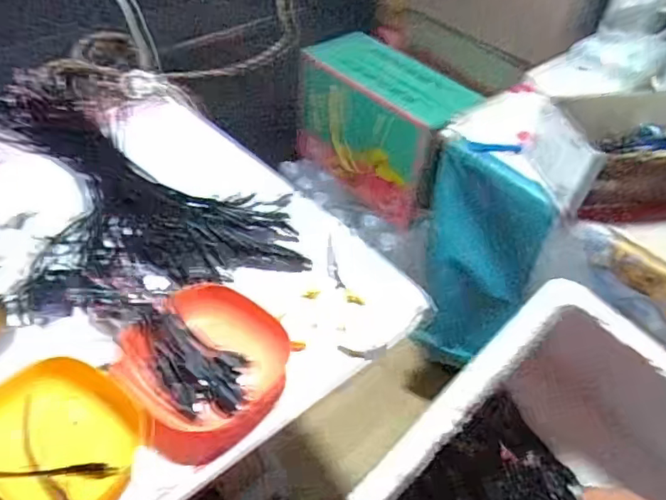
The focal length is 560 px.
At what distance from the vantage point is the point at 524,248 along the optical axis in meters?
0.766

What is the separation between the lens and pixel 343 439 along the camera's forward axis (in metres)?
1.050

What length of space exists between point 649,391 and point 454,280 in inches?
11.85

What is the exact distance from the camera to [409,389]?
1081mm

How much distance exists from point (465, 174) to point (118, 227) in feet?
1.506

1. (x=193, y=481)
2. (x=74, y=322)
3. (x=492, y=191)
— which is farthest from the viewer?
(x=492, y=191)

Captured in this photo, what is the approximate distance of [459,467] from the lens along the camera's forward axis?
0.617m

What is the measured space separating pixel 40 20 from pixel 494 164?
0.634 metres

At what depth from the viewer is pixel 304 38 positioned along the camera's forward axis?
3.547 ft

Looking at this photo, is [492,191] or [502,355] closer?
[502,355]

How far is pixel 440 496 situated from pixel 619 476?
337 mm

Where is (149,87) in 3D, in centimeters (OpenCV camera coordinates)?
(-26.8, -23.7, 82.2)

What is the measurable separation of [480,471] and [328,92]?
2.350 feet

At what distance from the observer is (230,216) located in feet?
2.104

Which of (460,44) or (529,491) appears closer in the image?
(529,491)

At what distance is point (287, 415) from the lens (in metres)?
0.487

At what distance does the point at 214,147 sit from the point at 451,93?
0.454 meters

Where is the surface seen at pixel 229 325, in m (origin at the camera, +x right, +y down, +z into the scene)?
(-0.097, 0.071, 0.530)

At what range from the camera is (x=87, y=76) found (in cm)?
76.8

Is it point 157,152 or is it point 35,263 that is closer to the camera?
point 35,263

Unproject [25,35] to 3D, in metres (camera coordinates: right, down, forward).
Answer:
(-0.409, -0.284, 0.748)

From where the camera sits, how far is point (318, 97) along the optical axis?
1.085 m

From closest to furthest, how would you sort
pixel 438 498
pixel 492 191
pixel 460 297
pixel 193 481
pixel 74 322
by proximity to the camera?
1. pixel 193 481
2. pixel 74 322
3. pixel 438 498
4. pixel 492 191
5. pixel 460 297
